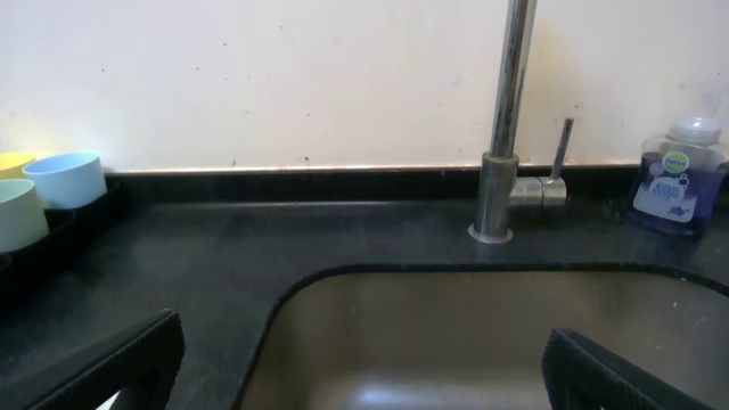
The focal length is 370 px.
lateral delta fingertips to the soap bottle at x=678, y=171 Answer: right by 32.1 centimeters
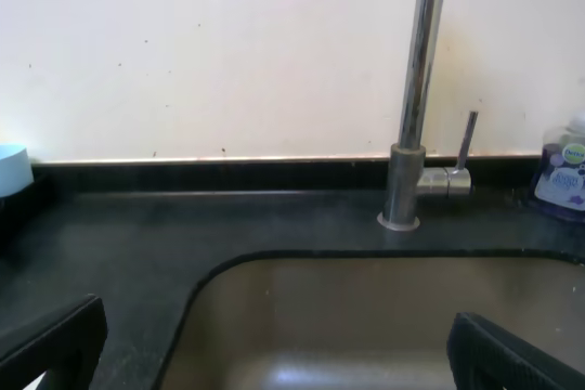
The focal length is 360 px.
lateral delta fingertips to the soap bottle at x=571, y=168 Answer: right by 32.0 centimeters
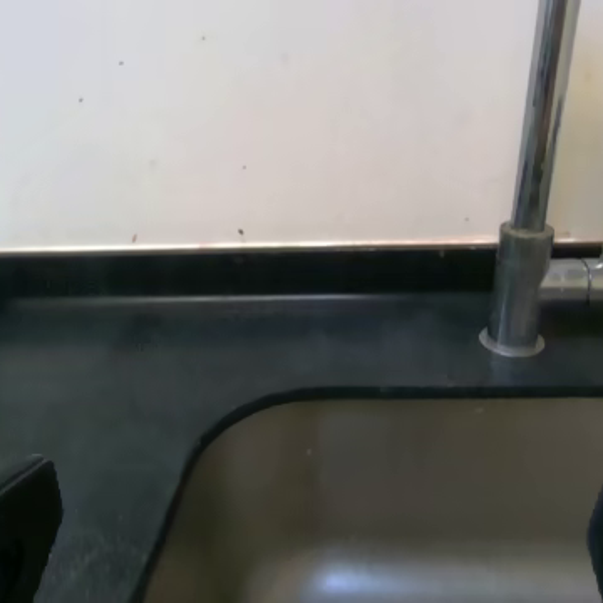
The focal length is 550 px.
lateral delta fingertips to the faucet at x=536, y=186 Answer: right by 13.2 centimeters
